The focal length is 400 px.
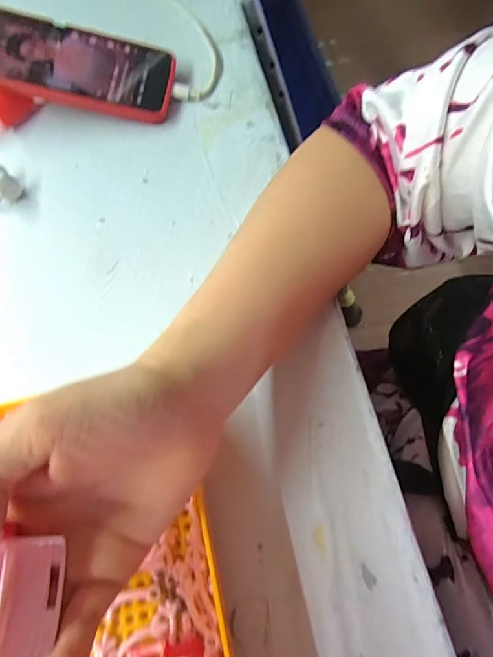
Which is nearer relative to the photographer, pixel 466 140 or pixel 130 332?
pixel 466 140

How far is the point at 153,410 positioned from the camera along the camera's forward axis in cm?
14.9

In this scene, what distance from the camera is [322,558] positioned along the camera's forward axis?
21.2cm

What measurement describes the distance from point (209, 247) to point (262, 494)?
0.587ft

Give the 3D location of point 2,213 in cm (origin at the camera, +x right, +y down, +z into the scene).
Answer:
(-19.9, -9.3, 32.0)

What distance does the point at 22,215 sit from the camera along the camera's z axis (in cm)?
32.0

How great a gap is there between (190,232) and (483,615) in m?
0.340

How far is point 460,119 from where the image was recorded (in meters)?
0.219

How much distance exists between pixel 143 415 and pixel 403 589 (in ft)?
0.566

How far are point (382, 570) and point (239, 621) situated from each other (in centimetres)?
8.1

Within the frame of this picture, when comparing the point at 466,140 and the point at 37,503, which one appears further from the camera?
the point at 466,140

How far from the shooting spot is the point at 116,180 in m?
0.328

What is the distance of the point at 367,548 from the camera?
215 millimetres

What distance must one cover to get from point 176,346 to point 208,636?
0.446ft

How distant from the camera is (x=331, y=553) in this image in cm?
21.4

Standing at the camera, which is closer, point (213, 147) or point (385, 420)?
point (213, 147)

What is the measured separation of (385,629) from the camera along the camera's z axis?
20.0 cm

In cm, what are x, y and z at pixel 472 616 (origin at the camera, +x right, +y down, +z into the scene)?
(15.5, 19.8, 26.9)

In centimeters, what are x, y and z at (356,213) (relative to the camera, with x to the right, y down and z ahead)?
(6.5, -6.7, 24.2)

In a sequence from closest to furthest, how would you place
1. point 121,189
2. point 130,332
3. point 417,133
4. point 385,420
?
point 417,133 < point 130,332 < point 121,189 < point 385,420

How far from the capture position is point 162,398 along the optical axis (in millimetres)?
152

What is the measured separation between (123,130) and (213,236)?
0.137 m

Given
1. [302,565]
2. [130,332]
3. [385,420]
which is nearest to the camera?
[302,565]
